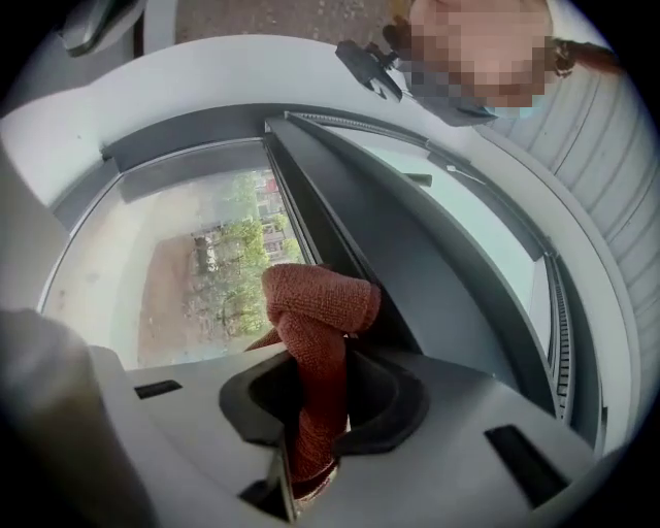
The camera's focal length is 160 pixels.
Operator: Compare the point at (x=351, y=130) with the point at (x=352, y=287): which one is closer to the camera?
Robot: point at (x=352, y=287)
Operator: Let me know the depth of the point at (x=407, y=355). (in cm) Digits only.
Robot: 6.9
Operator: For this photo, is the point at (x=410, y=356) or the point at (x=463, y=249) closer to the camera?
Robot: point at (x=410, y=356)
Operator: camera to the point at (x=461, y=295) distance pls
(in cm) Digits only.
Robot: 9.0
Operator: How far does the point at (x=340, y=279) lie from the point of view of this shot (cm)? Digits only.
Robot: 8.7
